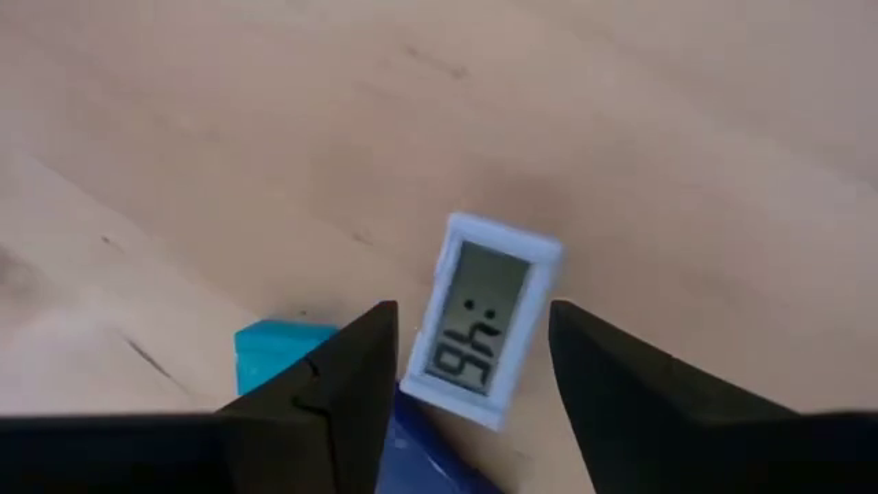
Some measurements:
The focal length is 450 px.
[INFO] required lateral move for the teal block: Left
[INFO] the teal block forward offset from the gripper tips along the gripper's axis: 37 millimetres
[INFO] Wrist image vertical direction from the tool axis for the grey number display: Down
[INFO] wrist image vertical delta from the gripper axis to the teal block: 36 millimetres down
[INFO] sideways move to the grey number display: 4 millimetres right
